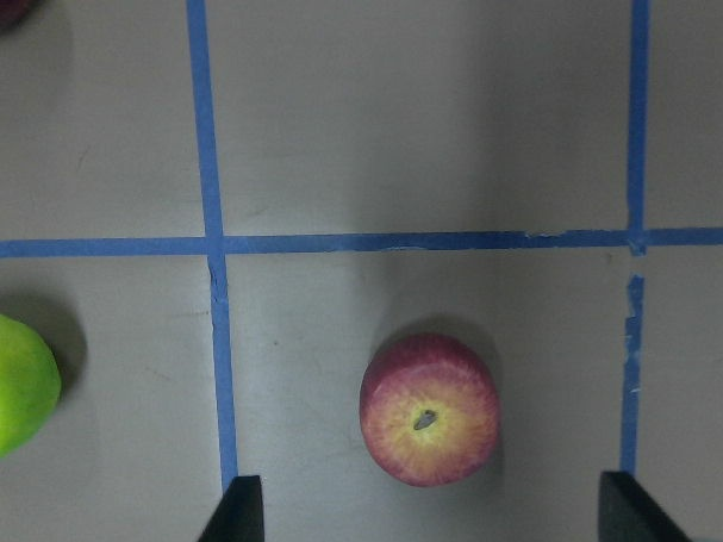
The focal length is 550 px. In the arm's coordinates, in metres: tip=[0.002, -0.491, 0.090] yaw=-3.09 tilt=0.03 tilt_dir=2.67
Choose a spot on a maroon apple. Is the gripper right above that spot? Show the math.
Maroon apple: pixel (430, 407)
Spot straight below the gripper: (407, 388)
Gap right in the image ≈ 0.010 m
Gap up in the image ≈ -0.009 m
Image right, in the arm's axes = (cos(yaw), sin(yaw)) = (cos(-3.09), sin(-3.09)) = (-0.999, -0.052)
Image up, in the arm's axes = (-sin(yaw), cos(yaw)) = (0.052, -0.999)
Move = gap right × image right + gap up × image up = 0.010 × (-0.999, -0.052) + (-0.009) × (0.052, -0.999) = (-0.010, 0.008) m
New position = tip + move = (0.002, -0.491) + (-0.010, 0.008) = (-0.008, -0.483) m
Length of the move = √((-0.010)² + 0.008²) = 0.013 m
Lined up (within 0.02 m)? 0.013 < 0.02, so yes
